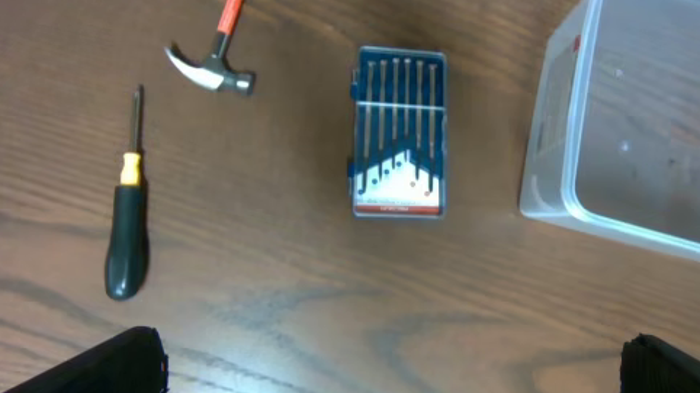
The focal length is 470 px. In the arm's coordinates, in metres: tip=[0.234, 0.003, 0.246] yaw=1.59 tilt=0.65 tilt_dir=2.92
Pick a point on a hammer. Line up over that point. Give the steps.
Hammer: at (209, 74)
Spot straight below the gripper: (330, 297)
Gap right in the image ≈ -0.095 m
Gap up in the image ≈ 0.160 m
Image right, in the arm's axes = (cos(yaw), sin(yaw)) = (cos(1.59), sin(1.59)) = (-0.019, 1.000)
Image up, in the arm's axes = (-sin(yaw), cos(yaw)) = (-1.000, -0.019)
Move = gap right × image right + gap up × image up = -0.095 × (-0.019, 1.000) + 0.160 × (-1.000, -0.019) = (-0.158, -0.098) m
Target = tip + move = (0.234, 0.003) + (-0.158, -0.098) = (0.076, -0.095) m
Length of the move = √((-0.158)² + (-0.098)²) = 0.186 m
Lined up already (within 0.02 m)? 0.186 ≥ 0.02, so no
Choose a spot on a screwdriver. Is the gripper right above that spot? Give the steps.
Screwdriver: at (125, 261)
Spot straight below the gripper: (330, 297)
Gap right in the image ≈ -0.137 m
Gap up in the image ≈ 0.023 m
Image right, in the arm's axes = (cos(yaw), sin(yaw)) = (cos(1.59), sin(1.59)) = (-0.019, 1.000)
Image up, in the arm's axes = (-sin(yaw), cos(yaw)) = (-1.000, -0.019)
Move = gap right × image right + gap up × image up = -0.137 × (-0.019, 1.000) + 0.023 × (-1.000, -0.019) = (-0.020, -0.137) m
Target = tip + move = (0.234, 0.003) + (-0.020, -0.137) = (0.214, -0.134) m
Length of the move = √((-0.020)² + (-0.137)²) = 0.138 m
Lined up (within 0.02 m)? 0.138 ≥ 0.02, so no
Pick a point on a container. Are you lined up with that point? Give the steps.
Container: at (690, 163)
Spot straight below the gripper: (330, 297)
Gap right in the image ≈ 0.306 m
Gap up in the image ≈ 0.116 m
Image right, in the arm's axes = (cos(yaw), sin(yaw)) = (cos(1.59), sin(1.59)) = (-0.019, 1.000)
Image up, in the arm's axes = (-sin(yaw), cos(yaw)) = (-1.000, -0.019)
Move = gap right × image right + gap up × image up = 0.306 × (-0.019, 1.000) + 0.116 × (-1.000, -0.019) = (-0.122, 0.304) m
Target = tip + move = (0.234, 0.003) + (-0.122, 0.304) = (0.112, 0.307) m
Length of the move = √((-0.122)² + 0.304²) = 0.328 m
Lined up (within 0.02 m)? 0.328 ≥ 0.02, so no
